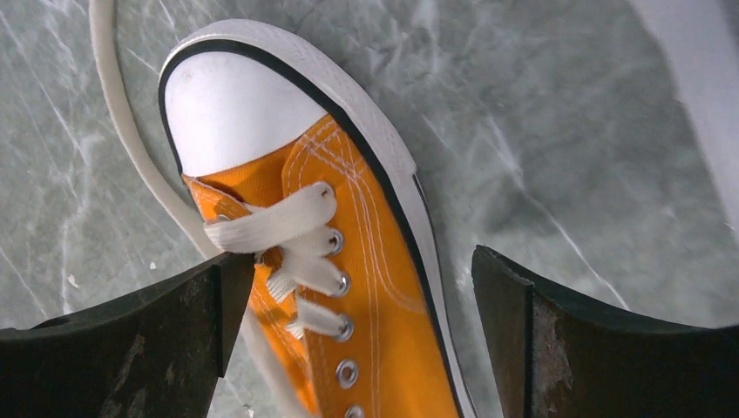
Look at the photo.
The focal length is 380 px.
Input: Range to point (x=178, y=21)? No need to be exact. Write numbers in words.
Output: Sixteen centimetres.
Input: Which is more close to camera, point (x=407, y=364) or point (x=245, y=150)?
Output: Point (x=245, y=150).
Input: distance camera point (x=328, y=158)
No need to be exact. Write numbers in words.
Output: Thirteen centimetres.
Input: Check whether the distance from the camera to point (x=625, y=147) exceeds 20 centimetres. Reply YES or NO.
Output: NO.
